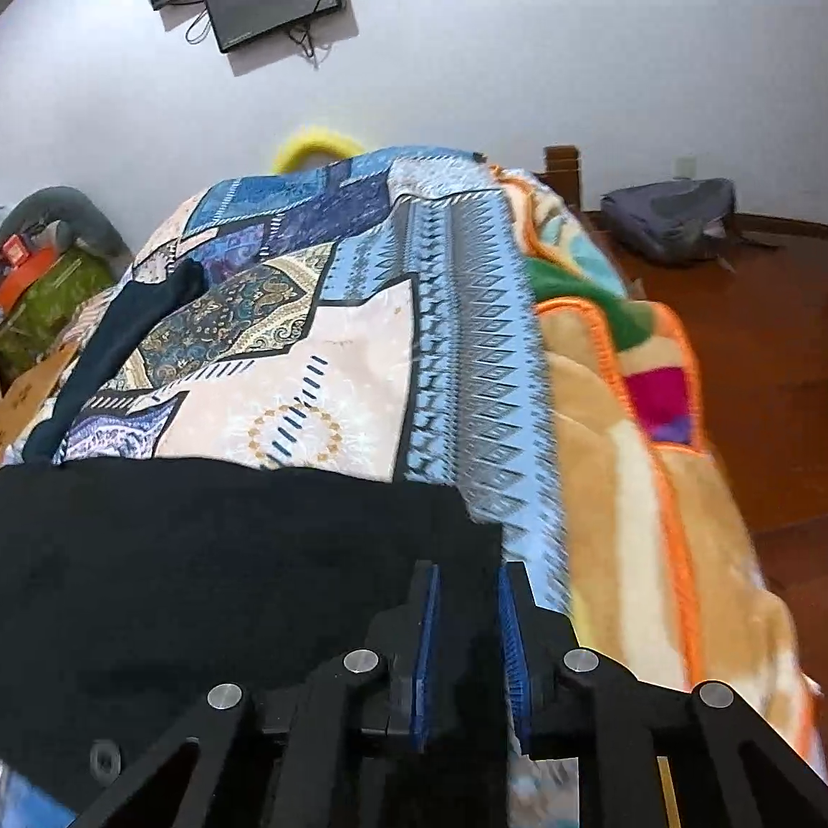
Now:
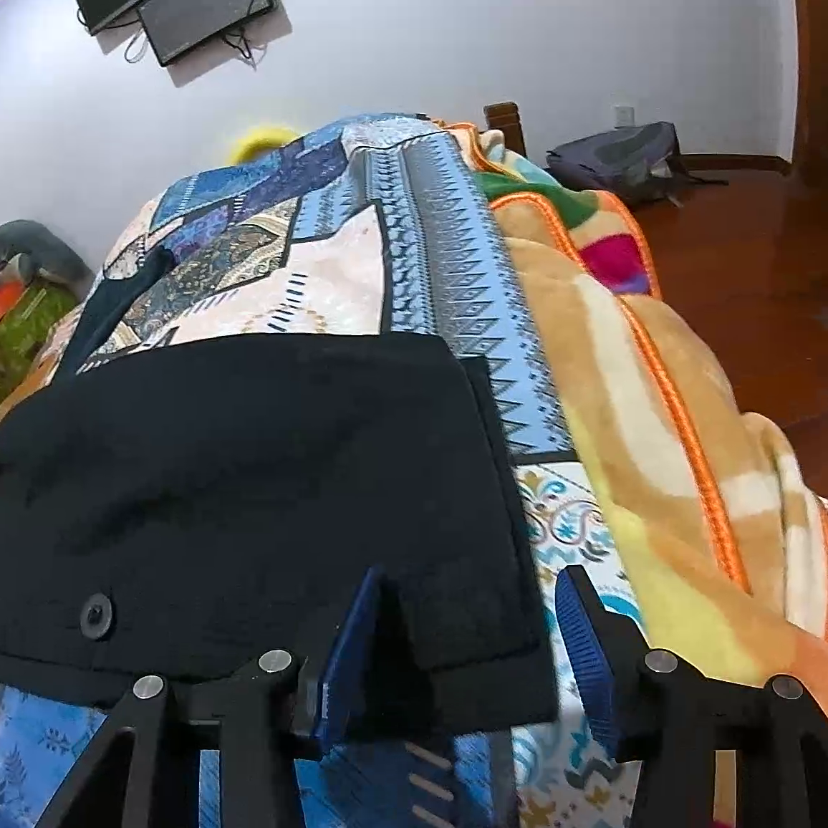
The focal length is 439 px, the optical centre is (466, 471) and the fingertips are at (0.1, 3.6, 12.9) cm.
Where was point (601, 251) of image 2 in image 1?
[648, 385]
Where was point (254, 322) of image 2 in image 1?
[264, 422]
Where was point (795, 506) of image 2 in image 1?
[780, 706]
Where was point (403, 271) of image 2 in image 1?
[431, 375]
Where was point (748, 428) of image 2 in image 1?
[754, 620]
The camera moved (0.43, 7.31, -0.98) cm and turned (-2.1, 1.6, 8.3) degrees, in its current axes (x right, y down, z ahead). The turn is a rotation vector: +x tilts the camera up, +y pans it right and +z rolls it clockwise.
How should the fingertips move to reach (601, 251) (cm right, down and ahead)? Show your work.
Same point in image 1: (648, 385)
Lens distortion: too large to triangulate
Depth ≈ 26.8 cm
Right of the camera ≈ 9.4 cm
Down from the camera ≈ -15.2 cm
Offset = (right, down, depth) − fingertips = (9.4, -15.2, 26.8) − (0.1, 3.6, 12.9) = (9.3, -18.8, 13.9) cm
Would the fingertips close on that exact spot? no
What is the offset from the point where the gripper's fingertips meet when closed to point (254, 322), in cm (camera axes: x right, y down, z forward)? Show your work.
Same point in image 1: (264, 422)
Lens distortion: too large to triangulate
Depth ≈ 24.0 cm
Right of the camera ≈ -13.2 cm
Down from the camera ≈ -9.2 cm
Offset = (right, down, depth) − fingertips = (-13.2, -9.2, 24.0) − (0.1, 3.6, 12.9) = (-13.3, -12.8, 11.1) cm
Would the fingertips close on that exact spot? no
